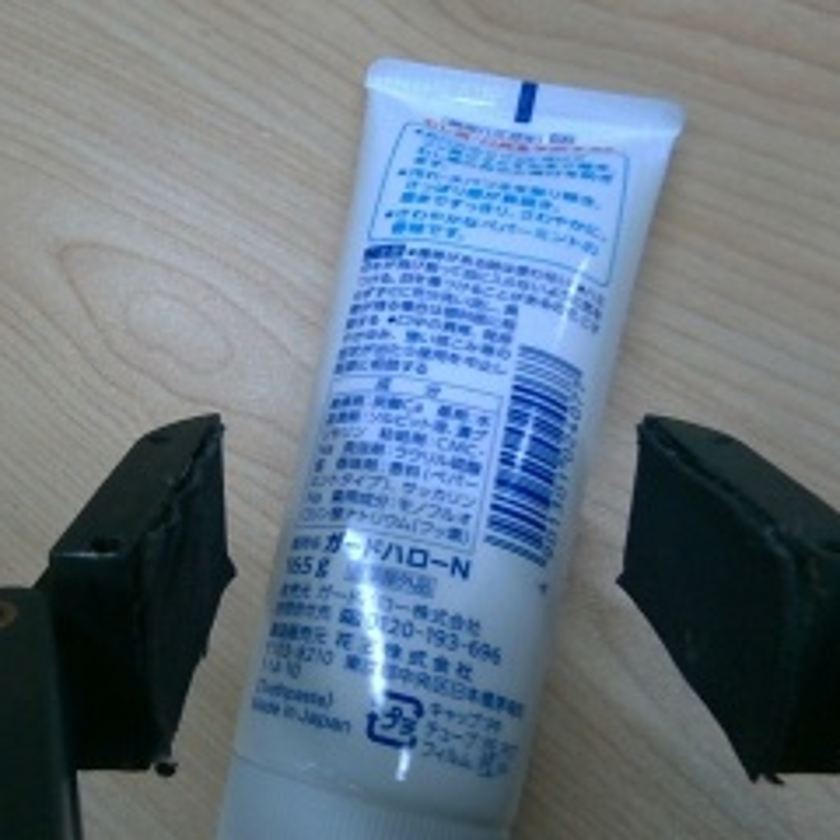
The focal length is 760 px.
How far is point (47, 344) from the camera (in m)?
0.153
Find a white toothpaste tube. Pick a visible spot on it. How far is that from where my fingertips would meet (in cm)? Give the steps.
Where the fingertips would meet: pixel (422, 478), depth ≈ 11.2 cm
White toothpaste tube: pixel (509, 166), depth ≈ 13.7 cm
Forward = object depth - fingertip depth = 13.7 - 11.2 = 2.5 cm
Right of the fingertips ≈ 1.8 cm
Down from the fingertips ≈ -5.5 cm
Total distance = sqrt(forward^2 + right^2 + down^2) = sqrt(2.5^2 + 1.8^2 + (-5.5)^2) = 6.3 cm
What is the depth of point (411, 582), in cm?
9.9
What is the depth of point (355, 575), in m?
0.101
